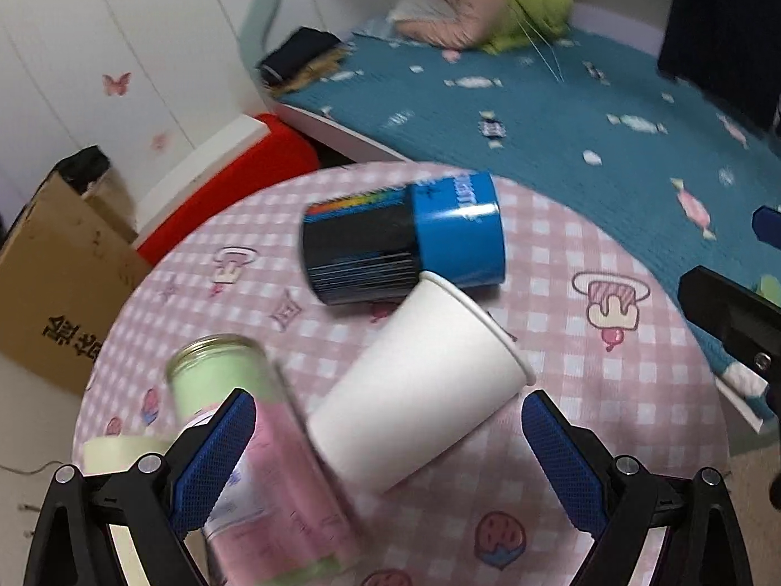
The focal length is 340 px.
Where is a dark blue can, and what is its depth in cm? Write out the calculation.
Position in the image: (367, 245)
Edges: (302, 253), (502, 226)
Apparent span = sqrt((502 - 302)^2 + (253 - 226)^2) = 202 px
True span: about 10.6 cm
Distance from the camera = focal length * true span / apparent span = 340 * 10.6 / 202 = 17.8 cm
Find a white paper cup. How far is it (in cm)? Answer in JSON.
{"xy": [442, 366], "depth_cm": 12.8}
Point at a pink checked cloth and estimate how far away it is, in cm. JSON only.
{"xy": [641, 386], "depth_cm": 15.1}
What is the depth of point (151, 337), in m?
0.274
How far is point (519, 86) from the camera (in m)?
0.814
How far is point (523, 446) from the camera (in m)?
0.158
